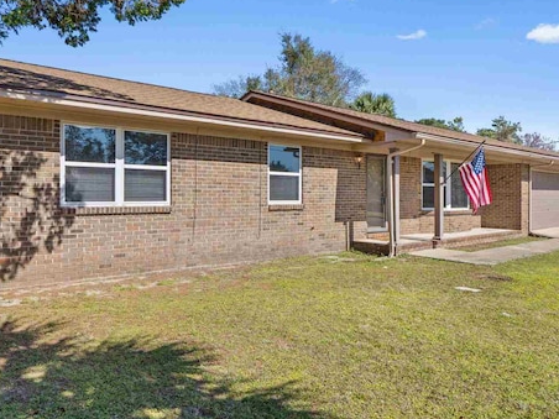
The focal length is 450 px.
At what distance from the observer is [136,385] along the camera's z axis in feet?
11.6

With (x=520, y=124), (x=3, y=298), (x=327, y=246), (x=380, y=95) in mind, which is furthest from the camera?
(x=520, y=124)

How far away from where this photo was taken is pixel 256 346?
451 centimetres

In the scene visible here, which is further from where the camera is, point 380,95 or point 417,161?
point 380,95

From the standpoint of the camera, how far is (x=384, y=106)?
28220mm

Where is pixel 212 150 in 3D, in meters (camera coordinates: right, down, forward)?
(-1.37, -1.21, 8.95)

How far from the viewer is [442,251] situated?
1162cm

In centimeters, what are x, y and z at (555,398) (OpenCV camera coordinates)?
(207, 141, 349)

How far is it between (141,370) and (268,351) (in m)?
1.21

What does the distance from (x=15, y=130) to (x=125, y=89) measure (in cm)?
301

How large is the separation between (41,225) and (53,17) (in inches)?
134

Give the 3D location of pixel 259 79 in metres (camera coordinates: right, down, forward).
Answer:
(-1.88, -11.94, 40.27)

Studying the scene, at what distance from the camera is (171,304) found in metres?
6.08

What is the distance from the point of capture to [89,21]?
7.19 meters

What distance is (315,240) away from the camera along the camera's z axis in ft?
36.1

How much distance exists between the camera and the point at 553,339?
4.92m

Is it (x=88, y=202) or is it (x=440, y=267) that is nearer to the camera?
(x=88, y=202)

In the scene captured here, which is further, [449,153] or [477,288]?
[449,153]

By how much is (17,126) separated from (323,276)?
5.70 metres

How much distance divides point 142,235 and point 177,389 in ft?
16.3

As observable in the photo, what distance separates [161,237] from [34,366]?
4554 mm

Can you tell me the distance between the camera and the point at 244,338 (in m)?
4.77

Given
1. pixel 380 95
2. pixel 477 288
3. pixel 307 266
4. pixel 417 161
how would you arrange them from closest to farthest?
pixel 477 288
pixel 307 266
pixel 417 161
pixel 380 95
